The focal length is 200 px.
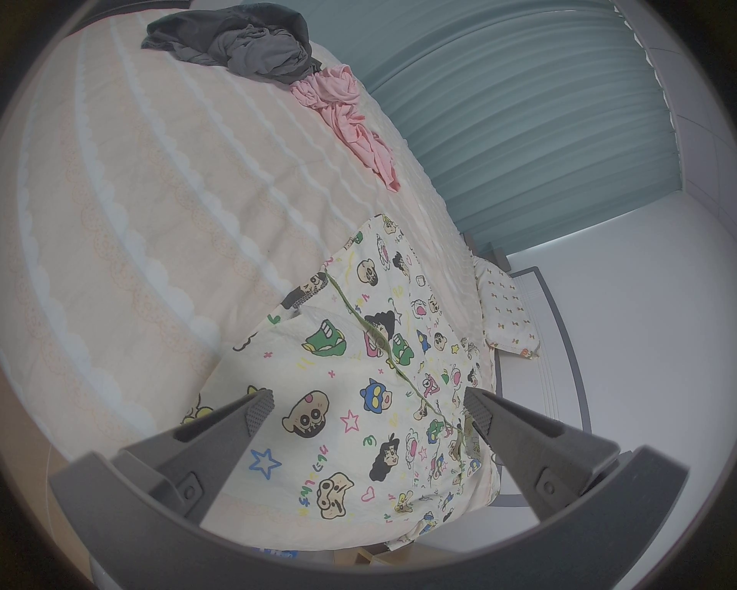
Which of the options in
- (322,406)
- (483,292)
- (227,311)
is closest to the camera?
(227,311)

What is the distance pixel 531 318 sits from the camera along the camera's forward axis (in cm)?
103.1

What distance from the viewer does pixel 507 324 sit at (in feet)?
2.928

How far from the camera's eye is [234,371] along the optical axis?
0.122 meters

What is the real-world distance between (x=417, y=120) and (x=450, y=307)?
1310mm

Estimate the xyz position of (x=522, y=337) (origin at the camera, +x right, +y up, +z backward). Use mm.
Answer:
(822, -223, -875)

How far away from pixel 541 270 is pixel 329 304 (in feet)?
5.628

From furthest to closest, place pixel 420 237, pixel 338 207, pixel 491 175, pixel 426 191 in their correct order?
pixel 491 175 > pixel 426 191 > pixel 420 237 > pixel 338 207

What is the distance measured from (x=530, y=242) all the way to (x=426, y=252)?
1.585 metres

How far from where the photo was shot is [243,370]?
12.7 cm

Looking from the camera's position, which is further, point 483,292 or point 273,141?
point 483,292

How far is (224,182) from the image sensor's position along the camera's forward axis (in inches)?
6.07

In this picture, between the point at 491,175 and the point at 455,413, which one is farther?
the point at 491,175

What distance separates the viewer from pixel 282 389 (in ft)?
0.484

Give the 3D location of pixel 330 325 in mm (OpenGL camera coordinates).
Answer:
(-32, -27, -170)

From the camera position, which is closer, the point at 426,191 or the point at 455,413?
the point at 455,413

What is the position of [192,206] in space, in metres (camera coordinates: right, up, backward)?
(-0.149, 0.076, -0.127)

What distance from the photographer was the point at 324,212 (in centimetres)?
25.4

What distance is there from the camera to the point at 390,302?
0.957 ft

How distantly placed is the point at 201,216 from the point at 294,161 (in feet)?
0.548

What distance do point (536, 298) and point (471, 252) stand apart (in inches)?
22.14

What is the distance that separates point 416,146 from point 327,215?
4.492 feet

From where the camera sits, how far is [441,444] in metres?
0.312
